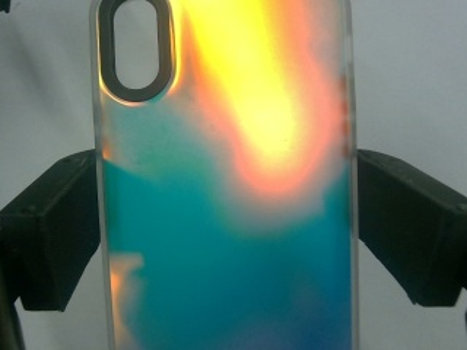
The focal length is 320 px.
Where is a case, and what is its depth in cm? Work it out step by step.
Position in the image: (224, 219)
Edge pixels: (102, 175), (352, 175)
Size in pixels = 352 - 102 = 250 px
Actual size ≈ 6.5 cm
Distance from the camera = focal length · actual size / size in pixels = 320 · 6.5 / 250 = 8.3 cm
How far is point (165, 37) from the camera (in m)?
0.080
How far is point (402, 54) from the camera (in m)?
0.192
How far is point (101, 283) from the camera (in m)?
0.169
